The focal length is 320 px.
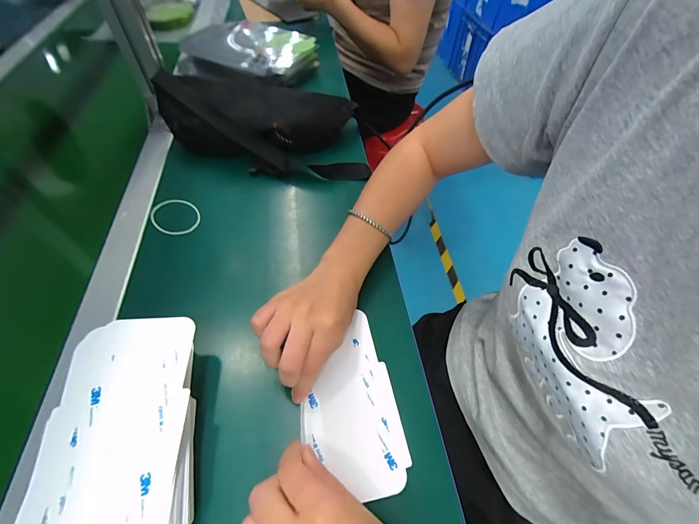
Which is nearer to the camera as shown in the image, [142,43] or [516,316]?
[516,316]

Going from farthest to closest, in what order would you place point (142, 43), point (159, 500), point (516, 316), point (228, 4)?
point (228, 4) > point (142, 43) > point (516, 316) > point (159, 500)

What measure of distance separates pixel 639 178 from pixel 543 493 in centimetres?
31.1

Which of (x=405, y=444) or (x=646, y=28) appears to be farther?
(x=405, y=444)

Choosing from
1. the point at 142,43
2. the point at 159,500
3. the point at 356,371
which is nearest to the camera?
the point at 159,500

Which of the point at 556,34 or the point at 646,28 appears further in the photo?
the point at 556,34

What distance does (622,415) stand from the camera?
0.19 m

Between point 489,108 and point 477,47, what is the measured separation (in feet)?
6.27

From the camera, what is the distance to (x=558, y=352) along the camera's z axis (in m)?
0.23

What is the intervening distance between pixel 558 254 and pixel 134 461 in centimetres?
32.5

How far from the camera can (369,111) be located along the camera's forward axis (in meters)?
0.89

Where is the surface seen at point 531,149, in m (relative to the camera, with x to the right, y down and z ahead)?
(0.150, -0.093, 0.261)

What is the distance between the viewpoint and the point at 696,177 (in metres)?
0.16

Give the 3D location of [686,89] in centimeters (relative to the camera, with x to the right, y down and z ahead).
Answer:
(17.1, -8.8, 16.1)

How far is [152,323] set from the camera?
26.7cm

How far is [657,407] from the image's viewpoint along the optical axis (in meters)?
0.18

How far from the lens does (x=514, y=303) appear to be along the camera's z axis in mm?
273

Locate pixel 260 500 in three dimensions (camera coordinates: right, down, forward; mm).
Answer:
(-58, 156, 207)

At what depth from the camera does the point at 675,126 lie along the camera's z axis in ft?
0.54

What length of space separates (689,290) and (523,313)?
0.351 ft

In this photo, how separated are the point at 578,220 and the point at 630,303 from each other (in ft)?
0.19

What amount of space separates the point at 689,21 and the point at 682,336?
15.9 centimetres

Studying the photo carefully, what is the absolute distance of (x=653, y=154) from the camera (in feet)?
0.57
